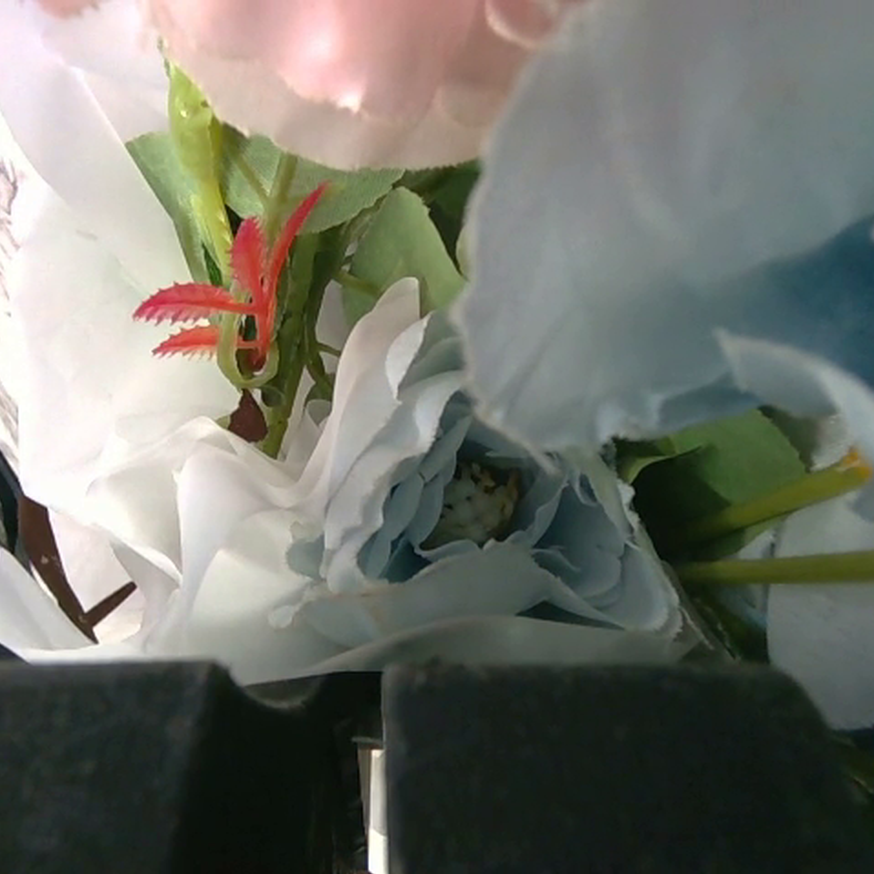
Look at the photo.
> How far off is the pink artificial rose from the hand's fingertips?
0.113 m
